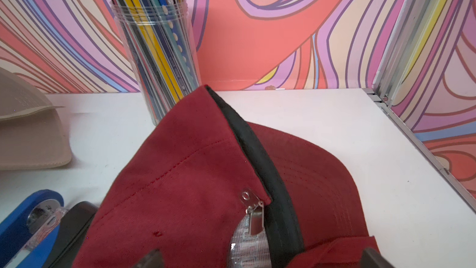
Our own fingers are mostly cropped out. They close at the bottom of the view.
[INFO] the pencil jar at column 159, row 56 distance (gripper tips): 25.0 cm
